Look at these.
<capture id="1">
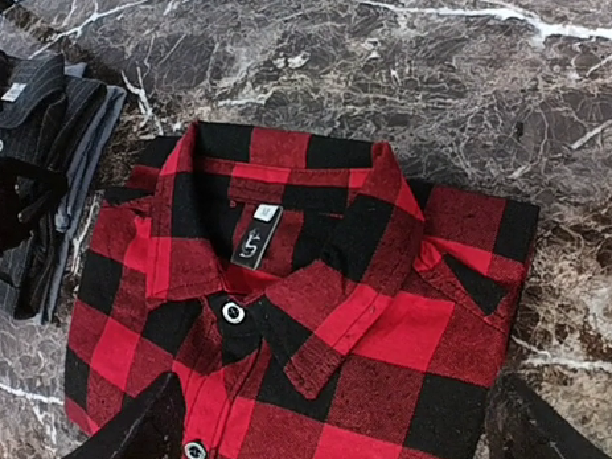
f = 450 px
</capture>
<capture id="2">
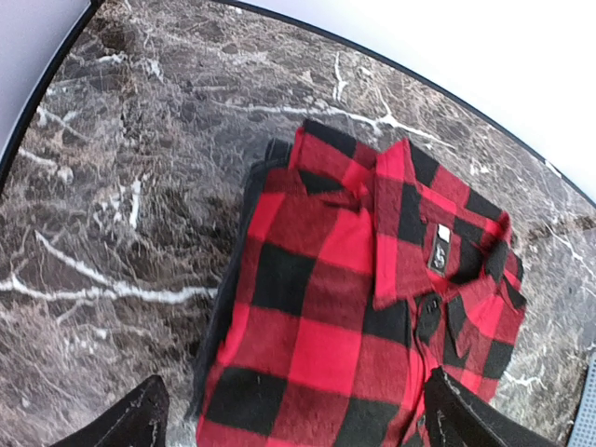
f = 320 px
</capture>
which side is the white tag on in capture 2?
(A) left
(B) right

B

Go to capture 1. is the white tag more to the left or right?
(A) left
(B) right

A

